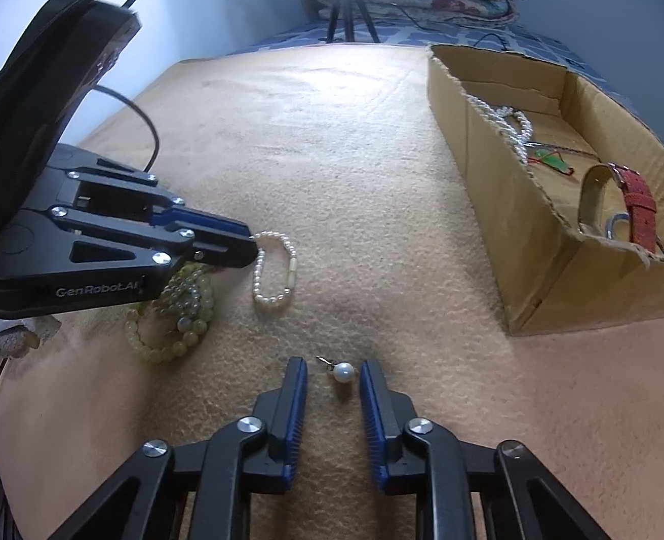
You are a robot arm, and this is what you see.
From the lens, the spot at column 90, row 429 is about 0.12 meters away.
Looking at the spot at column 99, row 351 and the spot at column 490, row 351, the camera sits closer to the spot at column 490, row 351.
Of the spot at column 306, row 273 and the spot at column 372, row 30, the camera is closer to the spot at column 306, row 273.
In this image, the depth of the spot at column 578, row 333 is roughly 0.12 meters.
Seen from the camera, the spot at column 206, row 369 lies at a depth of 0.13 meters.
The estimated distance from the spot at column 206, row 369 to the spot at column 306, row 273 is 0.07 meters.
